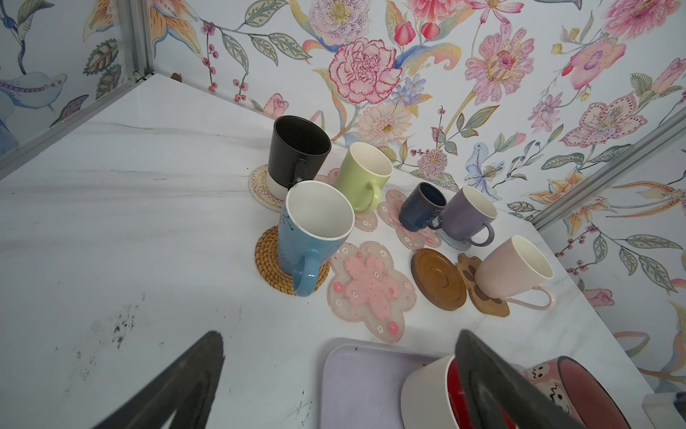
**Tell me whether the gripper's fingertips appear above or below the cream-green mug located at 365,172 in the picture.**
Below.

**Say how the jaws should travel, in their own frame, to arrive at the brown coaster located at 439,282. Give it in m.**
Right 0.182 metres, down 0.213 metres, forward 0.265 metres.

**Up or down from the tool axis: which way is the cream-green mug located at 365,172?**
Down.

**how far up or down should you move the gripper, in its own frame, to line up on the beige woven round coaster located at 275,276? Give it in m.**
Down 0.125 metres.

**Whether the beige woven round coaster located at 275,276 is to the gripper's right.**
No.

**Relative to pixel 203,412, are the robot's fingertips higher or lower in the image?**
Higher.

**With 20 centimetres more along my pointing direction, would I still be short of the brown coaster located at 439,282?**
Yes.

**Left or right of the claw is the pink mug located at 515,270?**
Right.

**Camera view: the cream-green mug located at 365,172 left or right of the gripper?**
Right.

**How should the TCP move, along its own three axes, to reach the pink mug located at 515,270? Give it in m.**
Right 0.297 metres, down 0.178 metres, forward 0.250 metres.

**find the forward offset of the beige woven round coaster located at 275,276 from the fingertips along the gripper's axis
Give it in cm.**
Around 18.2 centimetres.

